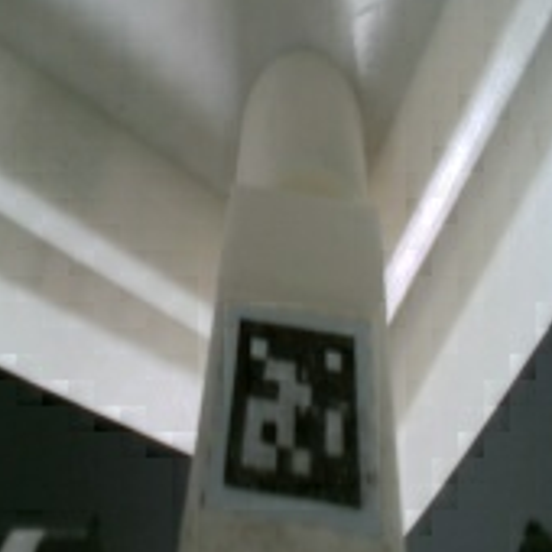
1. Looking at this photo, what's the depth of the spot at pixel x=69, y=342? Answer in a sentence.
It's about 13.0 cm away.
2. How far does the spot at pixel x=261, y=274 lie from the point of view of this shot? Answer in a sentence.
I'd estimate 8.7 cm.
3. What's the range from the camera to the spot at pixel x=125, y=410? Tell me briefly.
Somewhere near 14.0 cm.
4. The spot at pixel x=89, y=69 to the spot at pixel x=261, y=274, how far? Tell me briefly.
Estimated: 6.5 cm.
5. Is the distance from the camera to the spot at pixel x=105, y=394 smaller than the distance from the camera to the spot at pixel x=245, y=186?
no
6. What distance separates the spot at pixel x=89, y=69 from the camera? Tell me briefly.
12.7 cm from the camera.
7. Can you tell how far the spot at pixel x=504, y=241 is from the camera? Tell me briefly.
About 11.2 cm from the camera.
